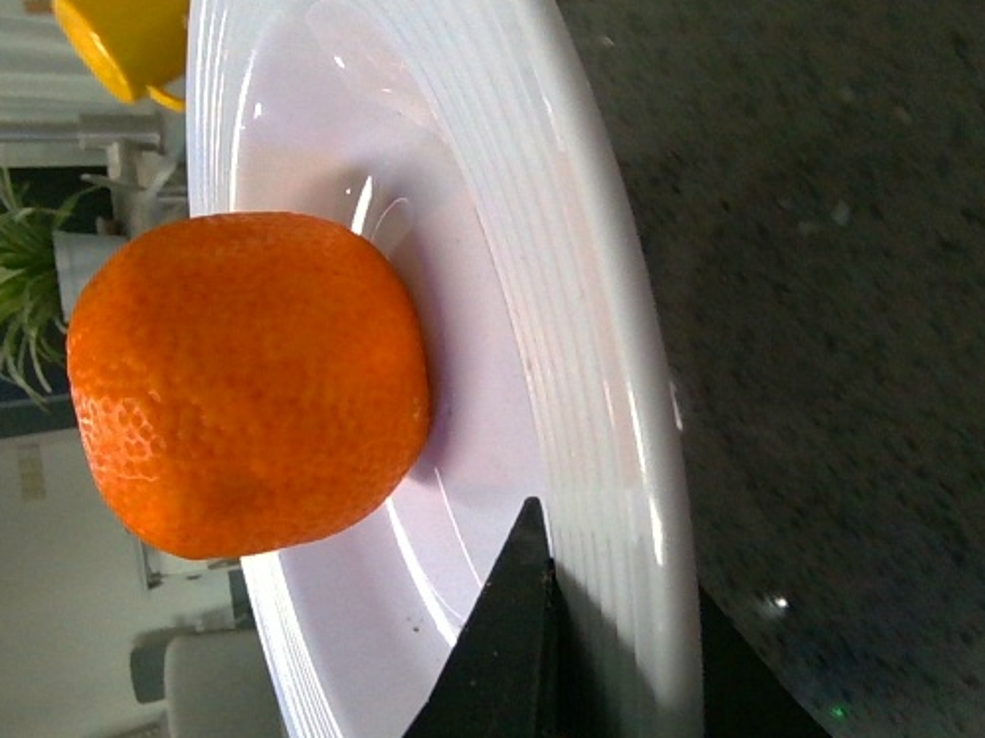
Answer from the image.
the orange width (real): 63 mm
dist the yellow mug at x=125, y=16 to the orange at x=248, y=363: 391 mm
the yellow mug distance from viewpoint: 435 mm
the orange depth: 132 mm
